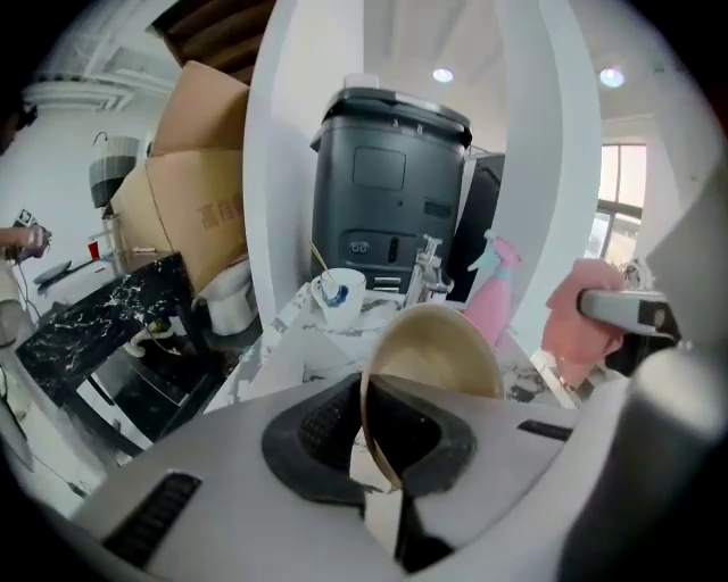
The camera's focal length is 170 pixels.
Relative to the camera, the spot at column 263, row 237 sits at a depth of 55.2cm.
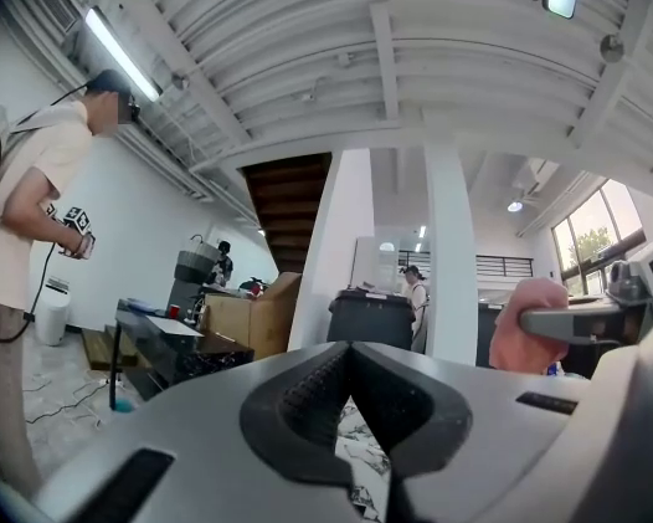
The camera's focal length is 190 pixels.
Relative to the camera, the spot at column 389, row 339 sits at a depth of 109.7cm.
